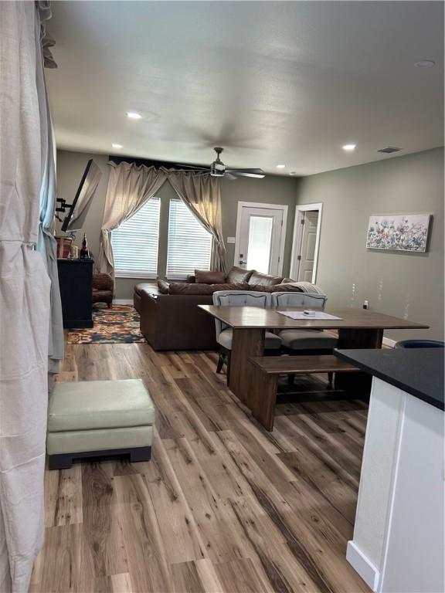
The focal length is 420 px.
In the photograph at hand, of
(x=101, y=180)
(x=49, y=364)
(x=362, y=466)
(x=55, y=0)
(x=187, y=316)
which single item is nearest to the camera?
(x=362, y=466)

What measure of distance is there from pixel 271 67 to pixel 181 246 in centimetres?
529

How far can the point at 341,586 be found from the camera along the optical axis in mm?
1710

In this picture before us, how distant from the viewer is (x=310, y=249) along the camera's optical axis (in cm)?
873

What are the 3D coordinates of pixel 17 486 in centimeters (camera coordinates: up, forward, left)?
(-69, 152, 74)

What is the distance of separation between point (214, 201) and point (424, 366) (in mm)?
7045

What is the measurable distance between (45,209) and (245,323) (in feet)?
5.47

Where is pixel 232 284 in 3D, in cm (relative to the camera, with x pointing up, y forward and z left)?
(14, 503, -12)

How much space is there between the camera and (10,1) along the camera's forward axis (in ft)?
4.92

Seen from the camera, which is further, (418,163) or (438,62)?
(418,163)

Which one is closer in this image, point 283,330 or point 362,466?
point 362,466

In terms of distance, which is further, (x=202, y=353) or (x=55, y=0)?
(x=202, y=353)

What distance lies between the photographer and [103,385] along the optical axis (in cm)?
274

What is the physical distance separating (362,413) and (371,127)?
305 centimetres

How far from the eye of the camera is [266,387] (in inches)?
123

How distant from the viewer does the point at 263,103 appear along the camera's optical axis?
162 inches

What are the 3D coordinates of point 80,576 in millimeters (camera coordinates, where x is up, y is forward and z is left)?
(-1114, 1676, 564)

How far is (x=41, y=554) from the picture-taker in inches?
70.0

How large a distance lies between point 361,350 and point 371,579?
917mm

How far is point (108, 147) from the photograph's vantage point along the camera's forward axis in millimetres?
6793

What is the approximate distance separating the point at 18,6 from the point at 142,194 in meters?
6.34

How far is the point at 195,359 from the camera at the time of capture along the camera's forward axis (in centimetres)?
473

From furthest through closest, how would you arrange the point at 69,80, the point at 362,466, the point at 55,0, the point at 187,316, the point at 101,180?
the point at 101,180, the point at 187,316, the point at 69,80, the point at 55,0, the point at 362,466
